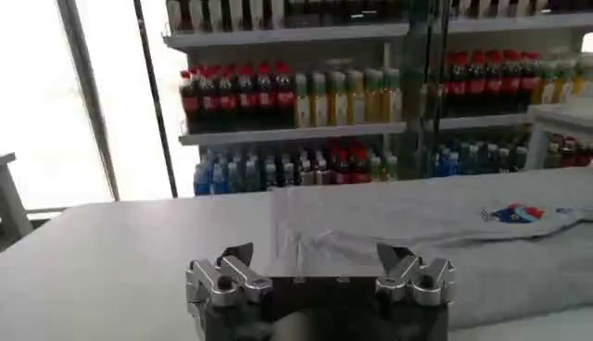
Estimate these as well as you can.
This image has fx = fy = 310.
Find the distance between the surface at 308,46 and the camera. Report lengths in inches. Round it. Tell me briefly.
The surface at 308,46 sits 56 inches from the camera.
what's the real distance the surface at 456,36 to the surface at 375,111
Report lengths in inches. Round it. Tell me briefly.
The real-world distance between the surface at 456,36 and the surface at 375,111 is approximately 24 inches.
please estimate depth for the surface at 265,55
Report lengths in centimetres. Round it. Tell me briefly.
In this image, the depth of the surface at 265,55 is roughly 140 centimetres.
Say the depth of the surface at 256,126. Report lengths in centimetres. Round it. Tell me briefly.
The estimated depth of the surface at 256,126 from the camera is 118 centimetres.
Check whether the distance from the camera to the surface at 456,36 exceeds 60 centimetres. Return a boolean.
true
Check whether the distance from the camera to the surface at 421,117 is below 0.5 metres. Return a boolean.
false
